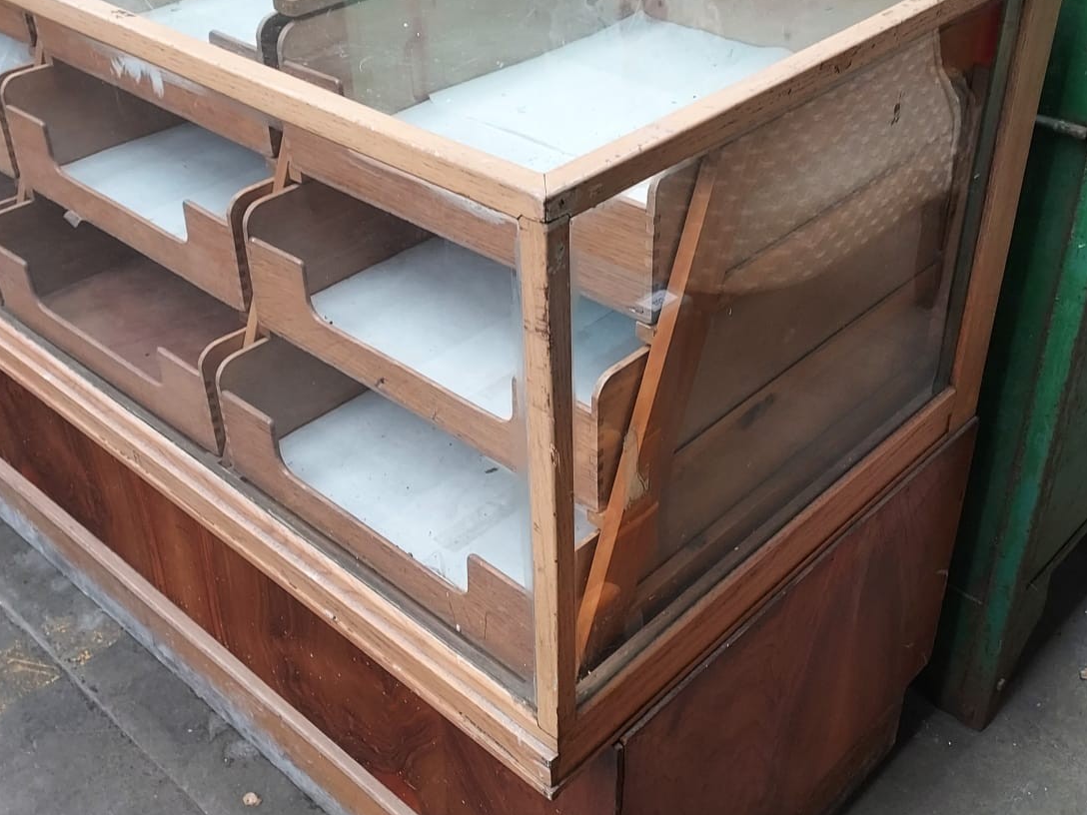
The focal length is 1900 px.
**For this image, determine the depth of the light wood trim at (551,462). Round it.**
1.6 m

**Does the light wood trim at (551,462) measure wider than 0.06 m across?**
no

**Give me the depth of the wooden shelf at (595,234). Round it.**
1.6 m

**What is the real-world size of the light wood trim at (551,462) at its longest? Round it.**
0.5 m

